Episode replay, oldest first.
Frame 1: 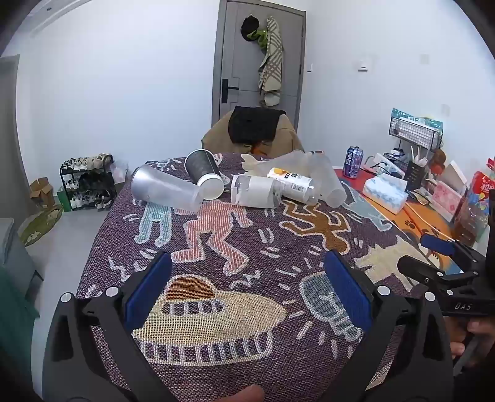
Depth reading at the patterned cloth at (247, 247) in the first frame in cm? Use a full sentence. Looking through the camera, the patterned cloth at (247, 247) in the first frame is about 31.8 centimetres away.
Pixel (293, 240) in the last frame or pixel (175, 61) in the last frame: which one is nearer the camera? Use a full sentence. When pixel (293, 240) in the last frame and pixel (175, 61) in the last frame are compared by distance to the camera, the closer is pixel (293, 240) in the last frame.
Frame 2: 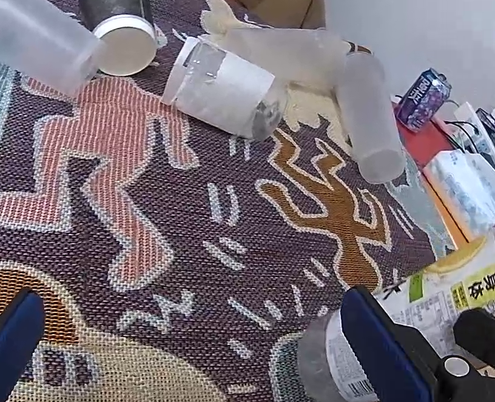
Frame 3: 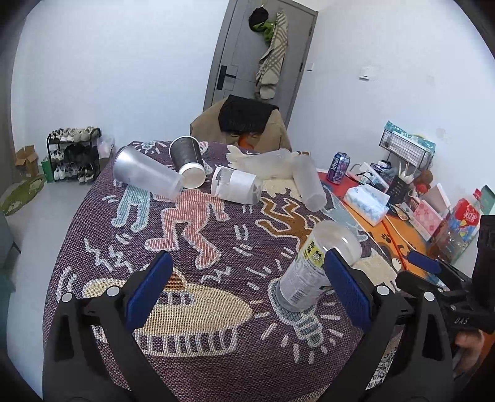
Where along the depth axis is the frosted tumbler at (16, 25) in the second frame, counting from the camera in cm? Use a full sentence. The estimated depth of the frosted tumbler at (16, 25) in the second frame from the camera is 23.3 centimetres.
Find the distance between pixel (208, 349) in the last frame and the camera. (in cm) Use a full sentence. From the lens, pixel (208, 349) in the last frame is about 16.8 centimetres away.
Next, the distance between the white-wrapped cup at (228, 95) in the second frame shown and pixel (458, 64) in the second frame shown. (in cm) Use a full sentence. Measured point to point, the white-wrapped cup at (228, 95) in the second frame shown and pixel (458, 64) in the second frame shown are 107.6 centimetres apart.
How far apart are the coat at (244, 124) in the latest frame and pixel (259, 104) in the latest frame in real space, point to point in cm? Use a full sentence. In the real scene, the coat at (244, 124) in the latest frame and pixel (259, 104) in the latest frame are separated by 14.6 centimetres, point to point.
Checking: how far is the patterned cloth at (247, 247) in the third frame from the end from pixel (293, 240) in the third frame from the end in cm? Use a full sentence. Measured point to point, the patterned cloth at (247, 247) in the third frame from the end and pixel (293, 240) in the third frame from the end are 8.6 centimetres apart.
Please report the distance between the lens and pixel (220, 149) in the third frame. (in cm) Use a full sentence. Pixel (220, 149) in the third frame appears at a camera distance of 59.4 centimetres.
